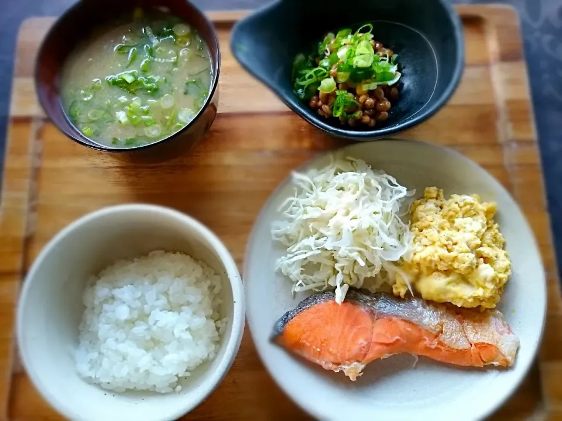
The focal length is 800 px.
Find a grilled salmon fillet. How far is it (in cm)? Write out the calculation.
Pixel: (392, 331)
Edge pixels: (274, 326), (517, 338)
Size in the image = √((517 - 274)² + (338 - 326)²) = 243 px
Real size ≈ 14.9 cm
Depth = focal length × real size / size in the image = 800 × 14.9 / 243 = 49.1 cm
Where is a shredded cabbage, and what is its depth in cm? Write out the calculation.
Pixel: (343, 228)
Edge pixels: (292, 293), (393, 177)
Size in the image = √((393 - 292)² + (293 - 177)²) = 154 px
Real size ≈ 9.8 cm
Depth = focal length × real size / size in the image = 800 × 9.8 / 154 = 50.9 cm
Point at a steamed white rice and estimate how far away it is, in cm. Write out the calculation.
Pixel: (149, 322)
Edge pixels: (81, 375), (213, 273)
Size in the image = √((213 - 81)² + (375 - 273)²) = 167 px
Real size ≈ 10.3 cm
Depth = focal length × real size / size in the image = 800 × 10.3 / 167 = 49.3 cm
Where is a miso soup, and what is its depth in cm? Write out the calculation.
Pixel: (137, 80)
Edge pixels: (67, 115), (206, 46)
Size in the image = √((206 - 67)² + (115 - 46)²) = 155 px
Real size ≈ 10.0 cm
Depth = focal length × real size / size in the image = 800 × 10.0 / 155 = 51.6 cm
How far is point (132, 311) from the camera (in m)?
0.491
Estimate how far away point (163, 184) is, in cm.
53.7
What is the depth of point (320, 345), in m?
0.491
